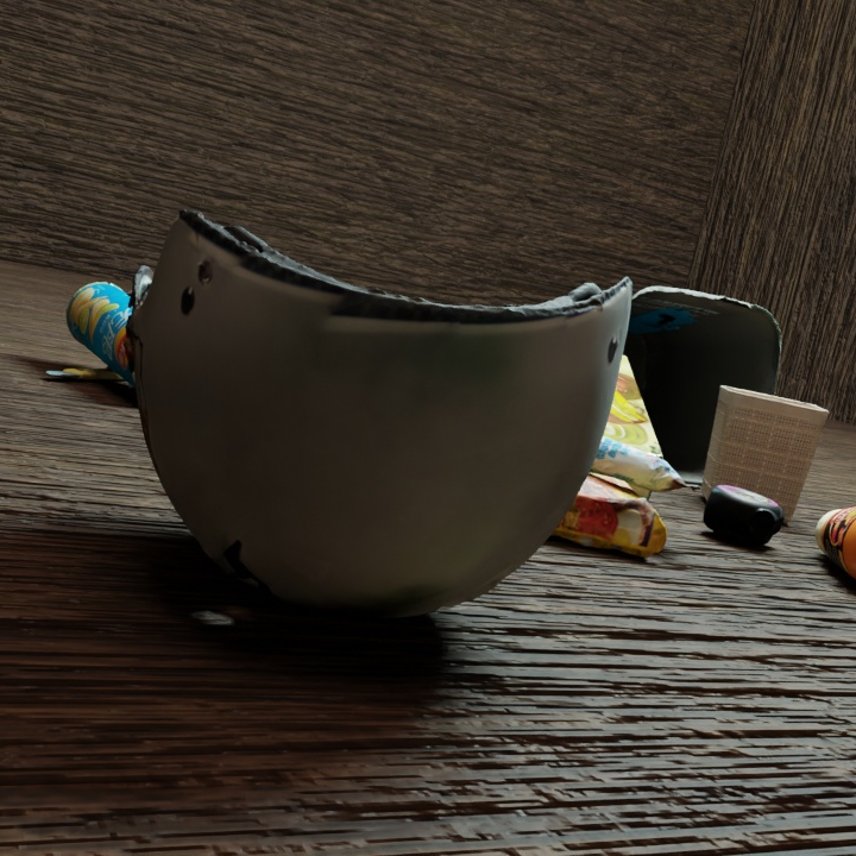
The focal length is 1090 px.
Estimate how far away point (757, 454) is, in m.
0.990
